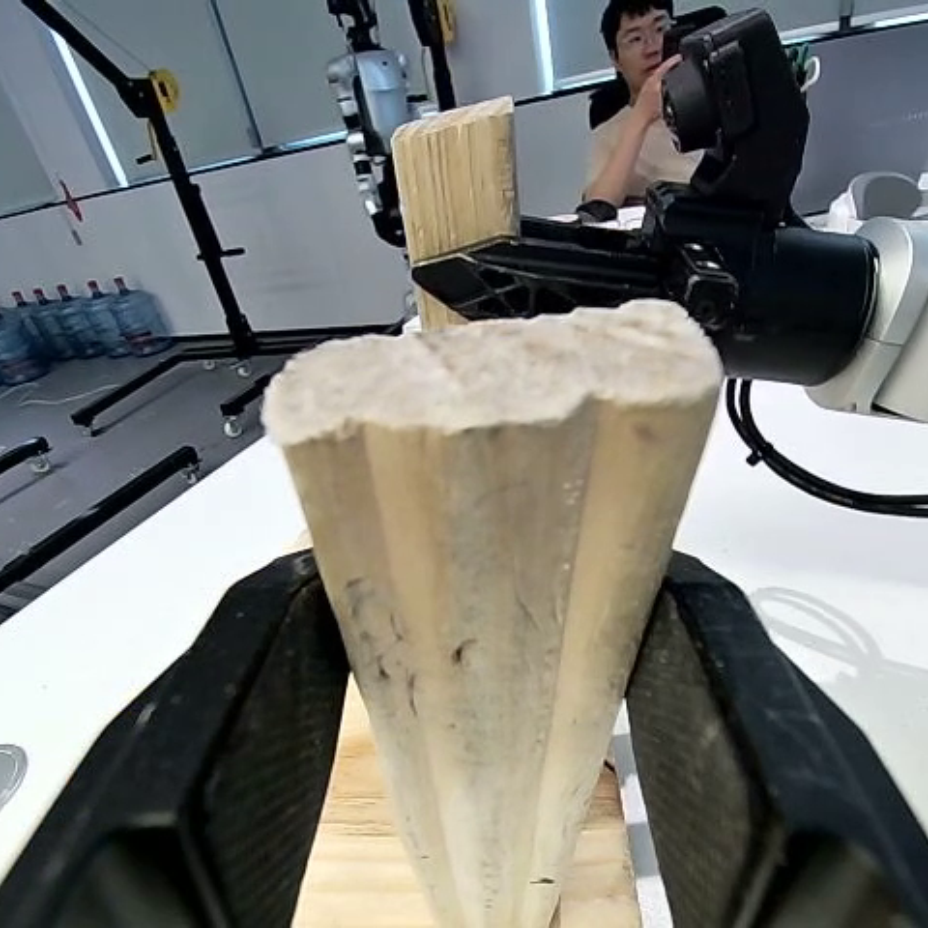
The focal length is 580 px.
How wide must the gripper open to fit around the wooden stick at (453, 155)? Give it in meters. 0.037 m
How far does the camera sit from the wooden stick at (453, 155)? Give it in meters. 0.177 m
